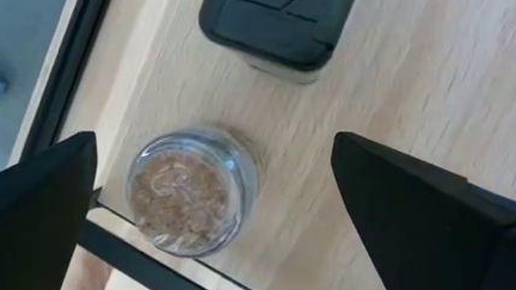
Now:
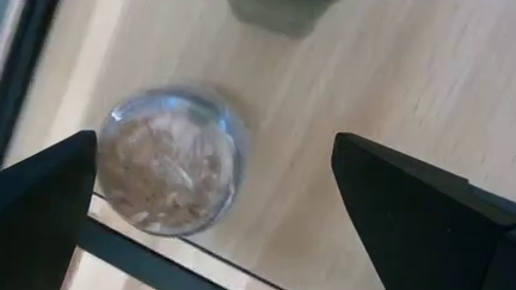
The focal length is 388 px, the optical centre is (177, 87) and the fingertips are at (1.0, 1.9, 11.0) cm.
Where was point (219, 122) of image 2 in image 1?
[229, 162]
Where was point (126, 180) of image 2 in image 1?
[150, 208]
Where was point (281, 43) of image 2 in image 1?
[289, 89]
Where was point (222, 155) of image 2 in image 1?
[230, 190]
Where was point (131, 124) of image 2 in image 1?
[157, 162]
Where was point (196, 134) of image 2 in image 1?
[209, 172]
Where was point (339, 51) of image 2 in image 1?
[341, 97]
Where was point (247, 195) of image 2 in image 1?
[259, 224]
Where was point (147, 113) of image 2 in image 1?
[170, 153]
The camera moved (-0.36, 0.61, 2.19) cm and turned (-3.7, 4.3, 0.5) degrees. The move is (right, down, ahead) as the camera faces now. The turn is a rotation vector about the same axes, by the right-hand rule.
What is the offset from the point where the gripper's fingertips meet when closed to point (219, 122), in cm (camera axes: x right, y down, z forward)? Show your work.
In image 1: (229, 162)
Lens distortion: small
Corrected for the turn = (229, 162) rotated by (3.7, -4.3, -0.5) degrees = (200, 136)
Shift in x = 200 - 219 = -19 px
Pixels from centre = 200 - 177 = 23 px
Depth = (focal length * move right - pixels from centre * move ahead) / shift = (388 * (-0.36) - 23 * 2.19) / (-19) = (-139.68 - 50.37) / (-19) = -190.05 / (-19) = 10.0 cm
Right of the camera = (x - centre x) * depth / focal length = (219 - 177) * 10.0 / 388 = 1.1 cm
Down from the camera = (y - centre y) * depth / focal length = (122 - 87) * 10.0 / 388 = 0.9 cm
From the fingertips = (right, down, depth) - fingertips = (1.1, 0.9, 10.0) - (1.0, 1.9, 11.0) = (0.1, -1.0, -1.0) cm
If I closed now, would that point be between the fingertips? maybe
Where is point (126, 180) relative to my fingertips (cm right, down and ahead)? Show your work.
In image 1: (150, 208)
Lens distortion: small
Corrected for the turn = (150, 208) rotated by (3.7, -4.3, -0.5) degrees = (122, 182)
Shift in x = 122 - 126 = -4 px, too small to triangulate
Depth: about 10.3 cm
Right of the camera = (x - centre x) * depth / focal length = (126 - 177) * 10.3 / 388 = -1.4 cm
Down from the camera = (y - centre y) * depth / focal length = (180 - 87) * 10.3 / 388 = 2.5 cm
From the fingertips = (right, down, depth) - fingertips = (-1.4, 2.5, 10.3) - (1.0, 1.9, 11.0) = (-2.4, 0.6, -0.7) cm
If I closed now, would that point be between the fingertips? maybe
